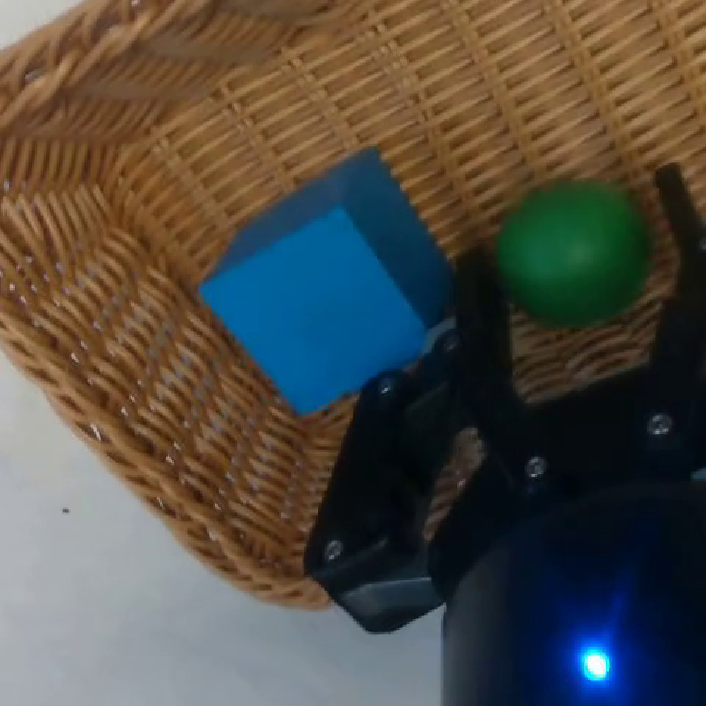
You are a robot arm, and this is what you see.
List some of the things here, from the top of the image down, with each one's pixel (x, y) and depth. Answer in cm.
- green ball: [569, 253]; 23.3 cm
- blue cube: [339, 284]; 23.7 cm

